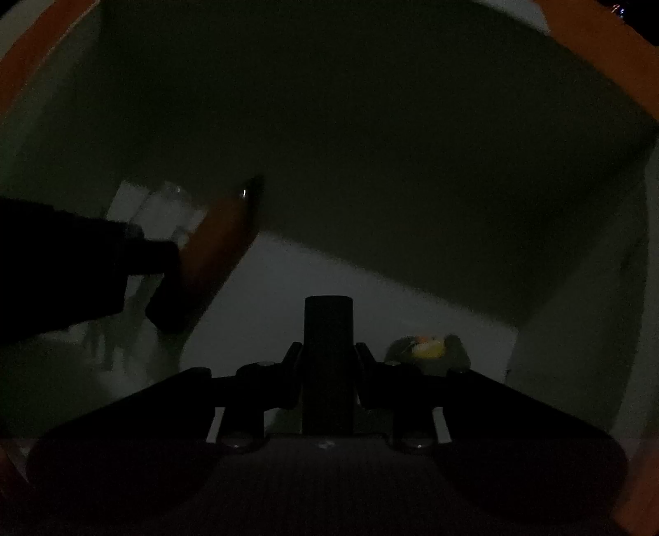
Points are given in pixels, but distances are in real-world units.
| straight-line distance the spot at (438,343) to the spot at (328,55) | 0.16 m. |
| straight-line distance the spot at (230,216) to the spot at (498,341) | 0.18 m. |
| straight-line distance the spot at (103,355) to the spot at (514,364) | 0.29 m. |
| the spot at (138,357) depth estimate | 0.18 m. |
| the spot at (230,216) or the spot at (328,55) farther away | The spot at (230,216). |
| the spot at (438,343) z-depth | 0.17 m. |
